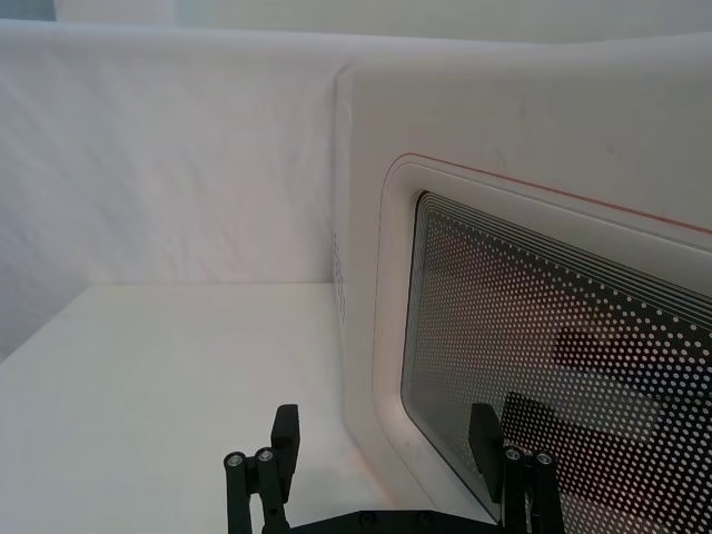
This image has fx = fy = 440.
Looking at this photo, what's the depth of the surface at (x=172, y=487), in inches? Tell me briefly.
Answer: In this image, the depth of the surface at (x=172, y=487) is roughly 11.0 inches.
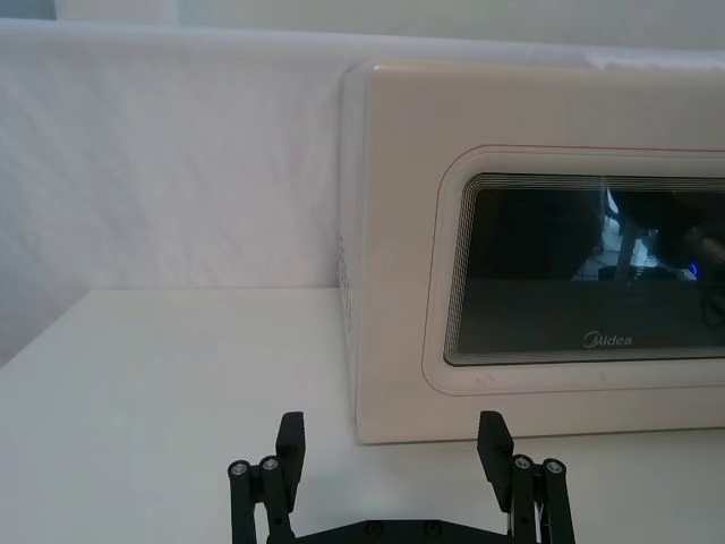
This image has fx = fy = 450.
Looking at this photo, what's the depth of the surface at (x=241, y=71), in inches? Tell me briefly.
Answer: In this image, the depth of the surface at (x=241, y=71) is roughly 18.9 inches.
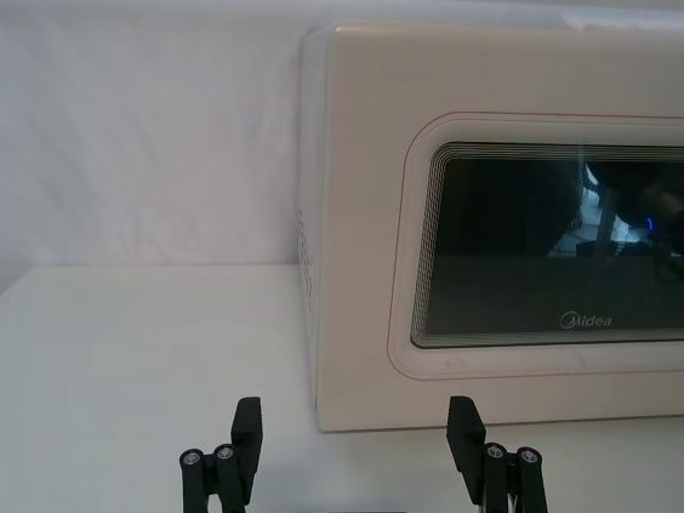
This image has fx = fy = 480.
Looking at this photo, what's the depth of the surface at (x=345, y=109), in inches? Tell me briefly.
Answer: In this image, the depth of the surface at (x=345, y=109) is roughly 8.8 inches.
